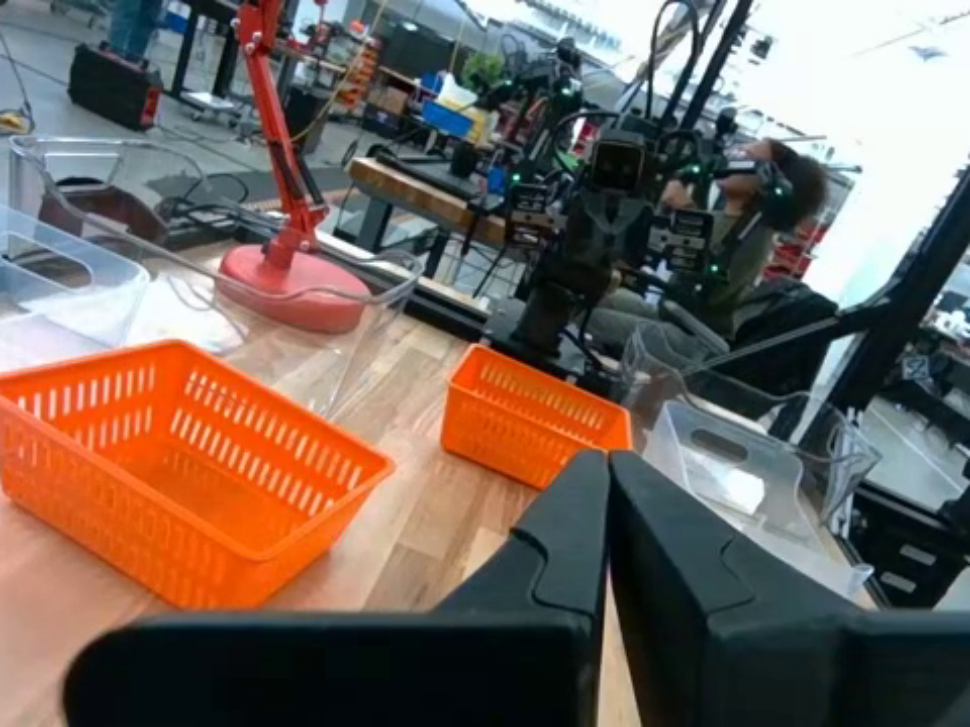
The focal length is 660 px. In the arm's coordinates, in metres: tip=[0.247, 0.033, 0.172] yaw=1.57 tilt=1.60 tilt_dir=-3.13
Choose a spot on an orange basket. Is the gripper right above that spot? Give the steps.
Orange basket: at (195, 477)
Spot straight below the gripper: below the picture
Offset right in the picture ≈ -0.154 m
Offset up in the picture ≈ 0.245 m
Picture right, in the arm's axes = (cos(yaw), sin(yaw)) = (cos(1.57), sin(1.57)) = (0.001, 1.000)
Picture up, in the arm's axes = (-sin(yaw), cos(yaw)) = (-1.000, 0.001)
Move = offset right * picture right + offset up * picture up = -0.154 * (0.001, 1.000) + 0.245 * (-1.000, 0.001) = (-0.245, -0.154) m
New position = tip + move = (0.247, 0.033) + (-0.245, -0.154) = (0.002, -0.121) m
Length of the move = sqrt((-0.245)^2 + (-0.154)^2) = 0.289 m
Lined up (within 0.02 m)? 0.289 >= 0.02, so no
